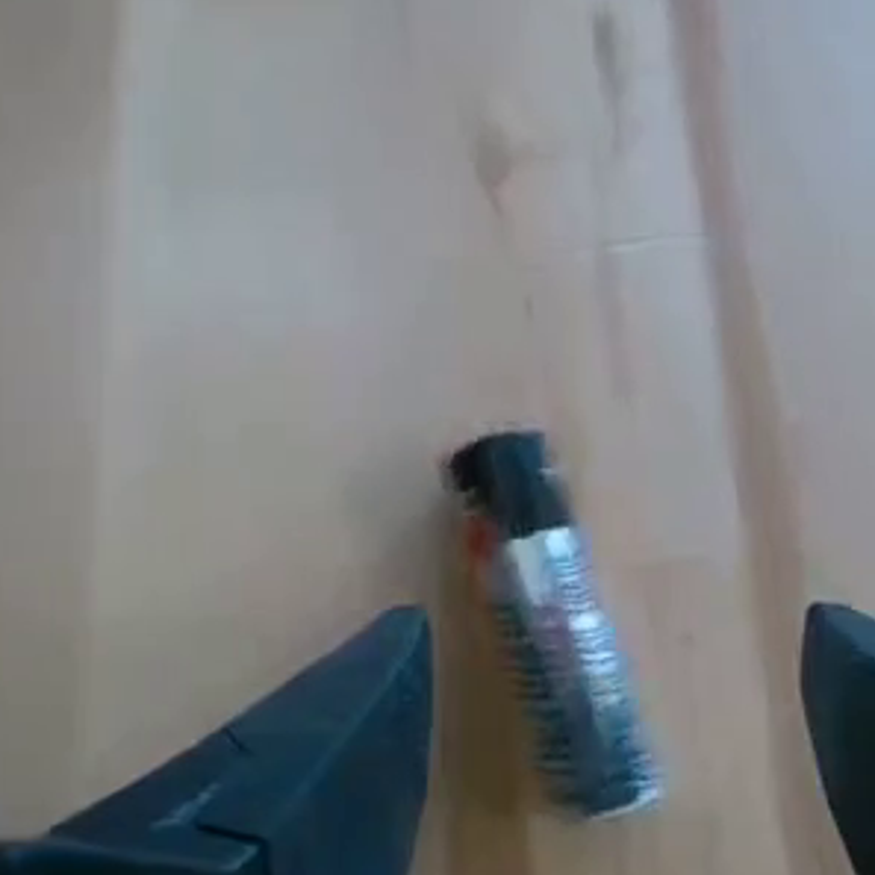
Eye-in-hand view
From the lens, the silvery battery is about 11.1 cm away.
The object referred to as the silvery battery is roughly 4.8 cm long.
The width of the silvery battery is 1.3 cm.
